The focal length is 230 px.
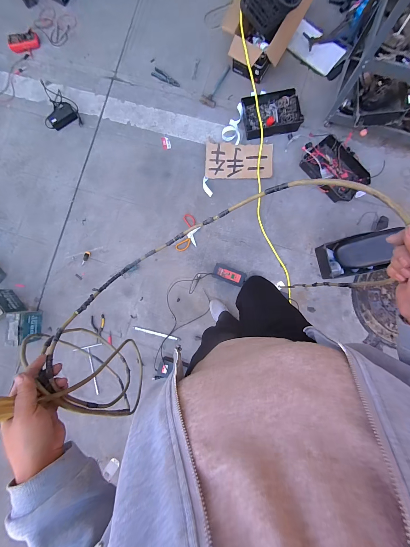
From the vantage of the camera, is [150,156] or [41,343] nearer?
[41,343]

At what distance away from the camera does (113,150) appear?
136.1cm

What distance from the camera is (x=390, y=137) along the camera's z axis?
4.183ft

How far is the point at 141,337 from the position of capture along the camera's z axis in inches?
50.88

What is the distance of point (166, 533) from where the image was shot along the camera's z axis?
15.2cm

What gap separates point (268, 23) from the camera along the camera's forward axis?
1.187m

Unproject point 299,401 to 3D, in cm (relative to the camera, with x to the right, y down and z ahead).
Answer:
(8.0, 10.7, 19.1)

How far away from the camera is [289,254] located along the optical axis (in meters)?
1.305

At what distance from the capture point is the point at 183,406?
0.722 feet

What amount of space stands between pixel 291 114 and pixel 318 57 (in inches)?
16.22

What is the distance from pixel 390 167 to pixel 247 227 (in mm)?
891

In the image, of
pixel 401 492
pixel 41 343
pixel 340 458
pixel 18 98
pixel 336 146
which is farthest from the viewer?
pixel 18 98

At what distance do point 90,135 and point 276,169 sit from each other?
1135 millimetres

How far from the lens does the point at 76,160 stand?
1.373 meters

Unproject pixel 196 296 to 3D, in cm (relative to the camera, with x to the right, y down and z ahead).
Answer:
(-4.9, 12.8, 129.9)

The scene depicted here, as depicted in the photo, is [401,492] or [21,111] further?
[21,111]

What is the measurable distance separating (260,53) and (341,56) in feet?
1.771

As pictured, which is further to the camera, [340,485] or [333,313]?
[333,313]

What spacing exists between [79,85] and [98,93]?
0.429 ft

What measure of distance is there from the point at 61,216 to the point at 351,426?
62.31 inches

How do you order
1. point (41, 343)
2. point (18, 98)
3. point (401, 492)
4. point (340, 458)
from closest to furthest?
point (401, 492), point (340, 458), point (41, 343), point (18, 98)

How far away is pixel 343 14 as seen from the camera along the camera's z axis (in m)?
1.369

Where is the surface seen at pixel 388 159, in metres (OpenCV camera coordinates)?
(1.054, -0.655, 1.315)
